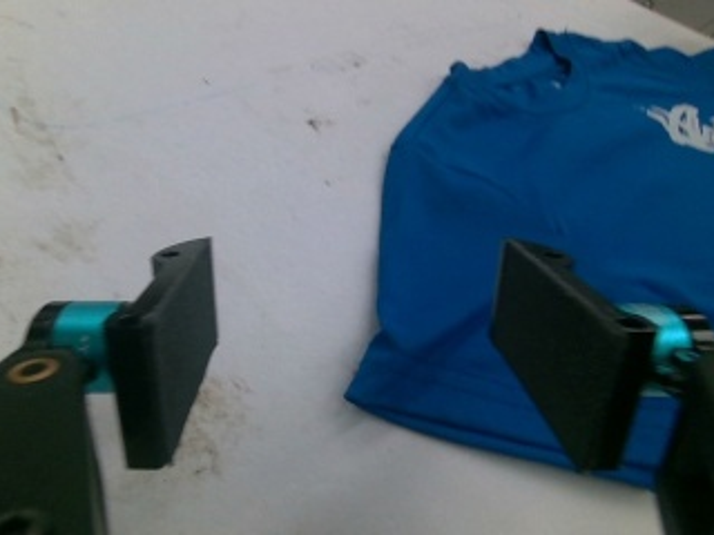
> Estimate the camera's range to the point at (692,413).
Depth: 2.7 inches.
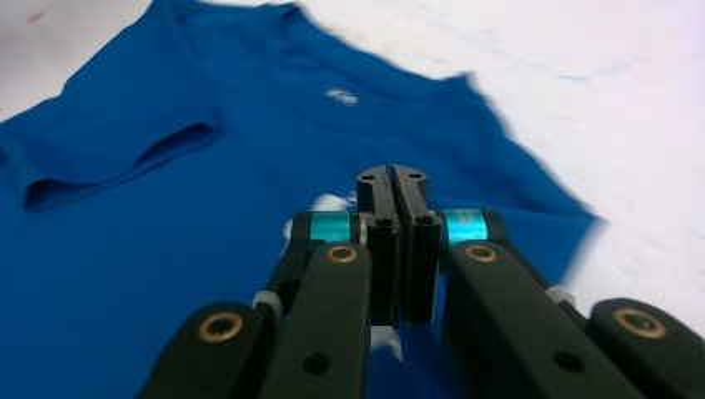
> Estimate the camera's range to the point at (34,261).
Depth: 7.4 inches.
